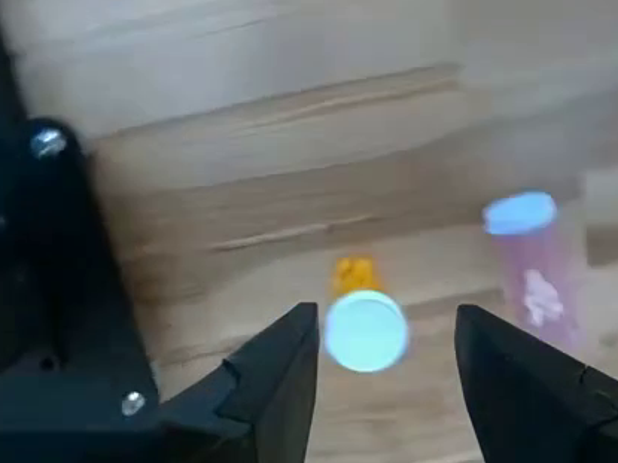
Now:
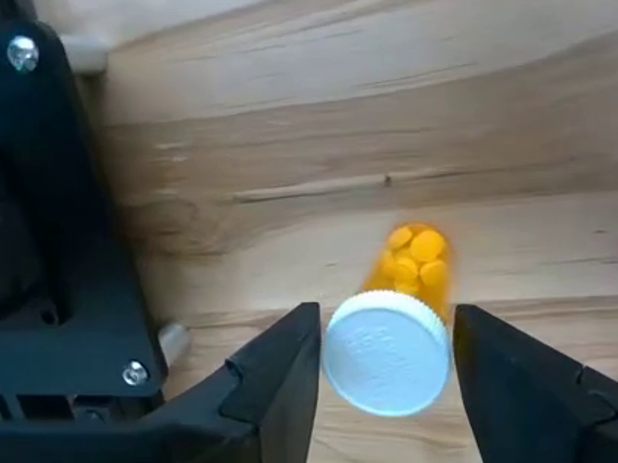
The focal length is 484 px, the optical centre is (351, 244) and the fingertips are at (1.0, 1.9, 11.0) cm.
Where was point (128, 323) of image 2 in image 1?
[125, 360]
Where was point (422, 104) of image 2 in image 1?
[350, 175]
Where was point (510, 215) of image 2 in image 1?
[413, 243]
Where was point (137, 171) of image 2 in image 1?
[127, 233]
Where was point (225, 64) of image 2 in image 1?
[203, 148]
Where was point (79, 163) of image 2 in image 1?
[94, 227]
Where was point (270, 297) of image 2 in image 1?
[243, 325]
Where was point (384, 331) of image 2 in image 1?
[373, 315]
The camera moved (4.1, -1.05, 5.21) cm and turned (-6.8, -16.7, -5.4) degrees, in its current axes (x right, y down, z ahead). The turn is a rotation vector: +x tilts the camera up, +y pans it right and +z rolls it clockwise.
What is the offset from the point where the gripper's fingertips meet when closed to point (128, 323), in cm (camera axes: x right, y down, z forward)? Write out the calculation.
Match in image 1: (125, 360)
Lens distortion: small
Without the rotation = (125, 360) rotated by (6.8, 16.7, 5.4) degrees = (276, 280)
Shift in x = 276 − 128 = 148 px
Pixels from centre = 276 − 351 = -75 px
Depth = (focal length × move right − pixels from centre × move ahead) ÷ shift = (484 × 4.1 − (-75) × 5.21) ÷ 148 = (1984.4 − (-390.75)) ÷ 148 = 2375.15 ÷ 148 = 16.0 cm
Right of the camera = (x − centre x) × depth ÷ focal length = (128 − 351) × 16.0 ÷ 484 = -7.4 cm
Down from the camera = (y − centre y) × depth ÷ focal length = (323 − 244) × 16.0 ÷ 484 = 2.6 cm
From the fingertips = (right, down, depth) − fingertips = (-7.4, 2.6, 16.0) − (1.0, 1.9, 11.0) = (-8.4, 0.7, 5.0) cm
Between the fingers? no
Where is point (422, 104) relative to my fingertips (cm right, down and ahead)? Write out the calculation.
Match in image 1: (350, 175)
Lens distortion: small
Without the rotation = (350, 175) rotated by (6.8, 16.7, 5.4) degrees = (507, 117)
Shift in x = 507 − 422 = 85 px
Pixels from centre = 507 − 351 = 156 px
Depth = (focal length × move right − pixels from centre × move ahead) ÷ shift = (484 × 4.1 − 156 × 5.21) ÷ 85 = (1984.4 − 812.76) ÷ 85 = 1171.64 ÷ 85 = 13.8 cm
Right of the camera = (x − centre x) × depth ÷ focal length = (422 − 351) × 13.8 ÷ 484 = 2.0 cm
Down from the camera = (y − centre y) × depth ÷ focal length = (104 − 244) × 13.8 ÷ 484 = -4.0 cm
From the fingertips = (right, down, depth) − fingertips = (2.0, -4.0, 13.8) − (1.0, 1.9, 11.0) = (1.0, -5.9, 2.8) cm
Between the fingers? no
